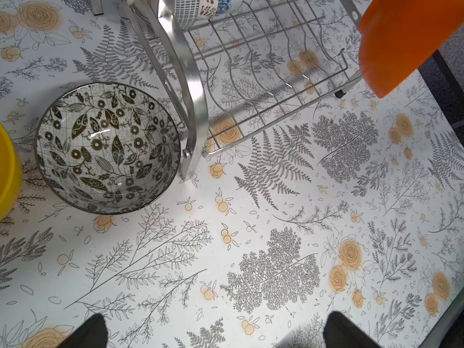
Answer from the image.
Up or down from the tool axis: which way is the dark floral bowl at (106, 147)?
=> up
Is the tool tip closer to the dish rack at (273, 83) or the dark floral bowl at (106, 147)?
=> the dark floral bowl
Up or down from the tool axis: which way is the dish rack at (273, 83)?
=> up
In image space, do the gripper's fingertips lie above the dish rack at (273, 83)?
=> no
